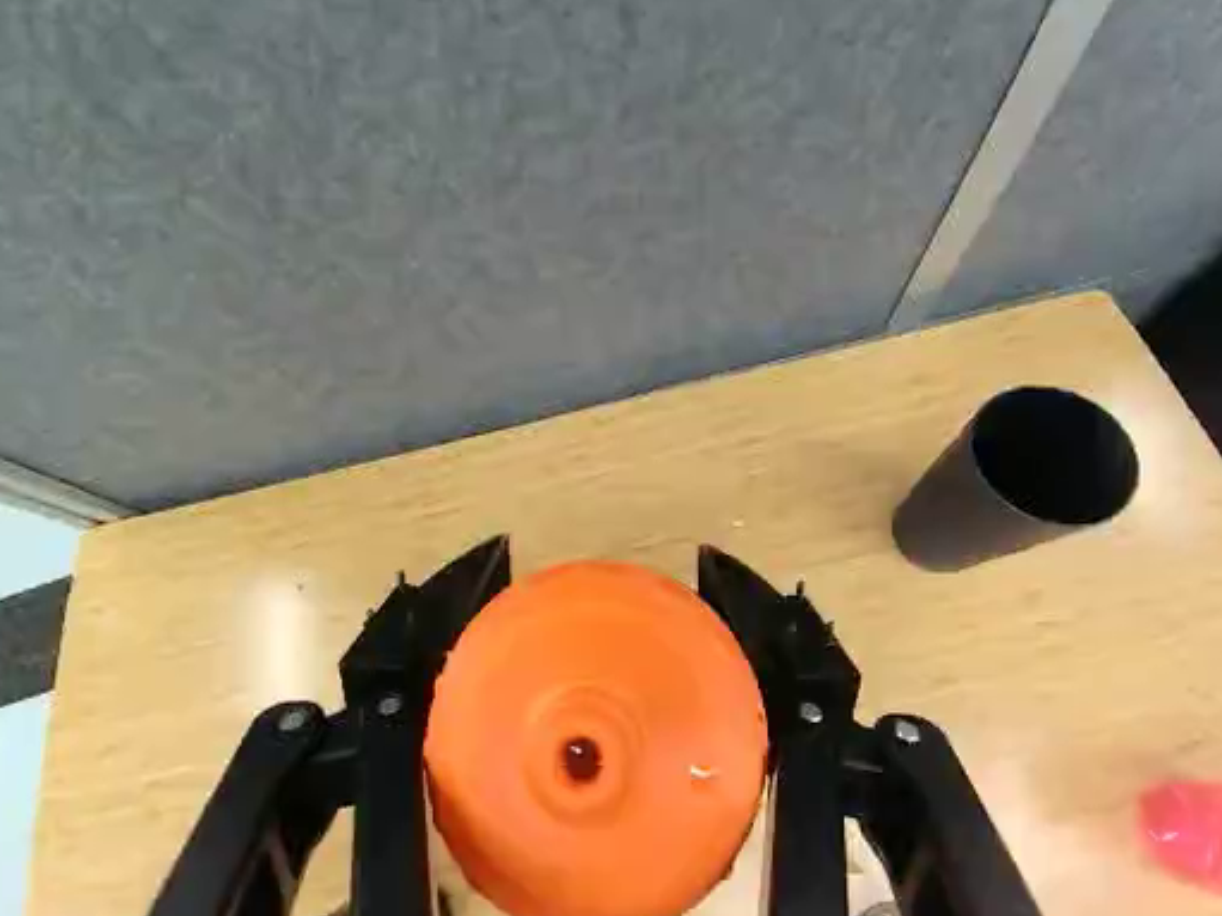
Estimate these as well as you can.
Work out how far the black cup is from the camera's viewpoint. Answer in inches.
15.7 inches, roughly.

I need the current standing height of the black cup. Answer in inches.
I'd say 6.7 inches.

